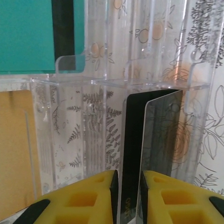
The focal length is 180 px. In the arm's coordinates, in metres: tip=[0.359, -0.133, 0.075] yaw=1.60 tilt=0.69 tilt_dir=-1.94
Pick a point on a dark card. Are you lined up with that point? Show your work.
Dark card: at (133, 135)
Where the gripper would land if lowered straight down: (137, 172)
Error right in the picture ≈ -0.001 m
Error up in the picture ≈ 0.021 m
Picture right, in the arm's axes = (cos(yaw), sin(yaw)) = (cos(1.60), sin(1.60)) = (-0.029, 1.000)
Picture up, in the arm's axes = (-sin(yaw), cos(yaw)) = (-1.000, -0.029)
Move = error right * picture right + error up * picture up = -0.001 * (-0.029, 1.000) + 0.021 * (-1.000, -0.029) = (-0.021, -0.002) m
Goal = tip + move = (0.359, -0.133) + (-0.021, -0.002) = (0.338, -0.135) m
Distance to move = sqrt((-0.021)^2 + (-0.002)^2) = 0.021 m
Lined up (within 0.02 m)? 0.021 >= 0.02, so no
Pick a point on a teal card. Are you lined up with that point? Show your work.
Teal card: at (17, 32)
Where the gripper would land if lowered straight down: (137, 172)
Error right in the picture ≈ -0.044 m
Error up in the picture ≈ 0.073 m
Picture right, in the arm's axes = (cos(yaw), sin(yaw)) = (cos(1.60), sin(1.60)) = (-0.029, 1.000)
Picture up, in the arm's axes = (-sin(yaw), cos(yaw)) = (-1.000, -0.029)
Move = error right * picture right + error up * picture up = -0.044 * (-0.029, 1.000) + 0.073 * (-1.000, -0.029) = (-0.072, -0.046) m
Goal = tip + move = (0.359, -0.133) + (-0.072, -0.046) = (0.287, -0.179) m
Distance to move = sqrt((-0.072)^2 + (-0.046)^2) = 0.085 m
Lined up (within 0.02 m)? 0.085 >= 0.02, so no
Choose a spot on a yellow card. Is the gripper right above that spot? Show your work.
Yellow card: at (3, 140)
Where the gripper would land if lowered straight down: (137, 172)
Error right in the picture ≈ -0.071 m
Error up in the picture ≈ 0.016 m
Picture right, in the arm's axes = (cos(yaw), sin(yaw)) = (cos(1.60), sin(1.60)) = (-0.029, 1.000)
Picture up, in the arm's axes = (-sin(yaw), cos(yaw)) = (-1.000, -0.029)
Move = error right * picture right + error up * picture up = -0.071 * (-0.029, 1.000) + 0.016 * (-1.000, -0.029) = (-0.014, -0.071) m
Goal = tip + move = (0.359, -0.133) + (-0.014, -0.071) = (0.345, -0.204) m
Distance to move = sqrt((-0.014)^2 + (-0.071)^2) = 0.072 m
Lined up (within 0.02 m)? 0.072 >= 0.02, so no
